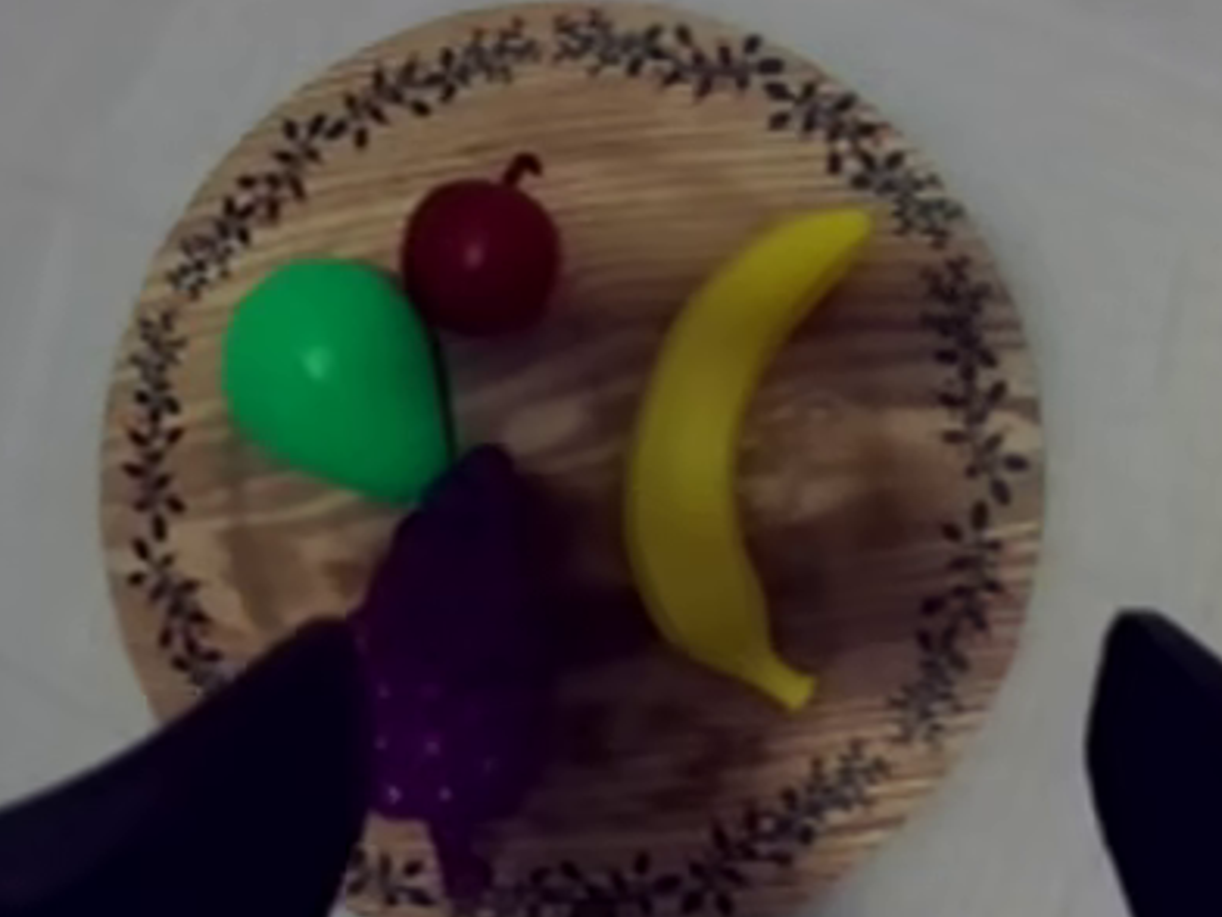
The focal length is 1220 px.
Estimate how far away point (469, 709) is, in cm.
31.9
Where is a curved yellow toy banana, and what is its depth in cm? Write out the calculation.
Position in the image: (712, 472)
Edges: (710, 666), (762, 232)
Apparent size = √((762 − 710)² + (666 − 232)²) = 437 px
True size ≈ 12.5 cm
Distance from the camera = focal length × true size ÷ apparent size = 1220 × 12.5 ÷ 437 = 34.9 cm
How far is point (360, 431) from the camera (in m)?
0.328
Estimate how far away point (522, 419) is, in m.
0.371
